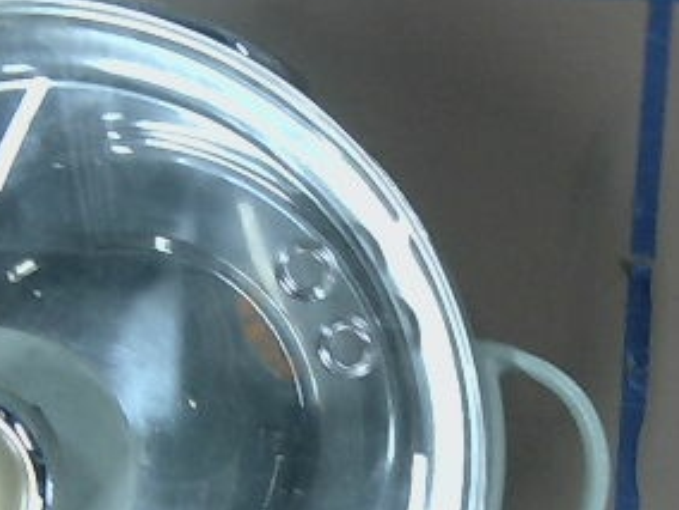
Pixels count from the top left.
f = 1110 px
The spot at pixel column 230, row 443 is 6.9 centimetres above the work surface.
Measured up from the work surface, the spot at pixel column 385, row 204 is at 12.6 centimetres.
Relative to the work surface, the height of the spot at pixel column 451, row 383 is 11.5 centimetres.
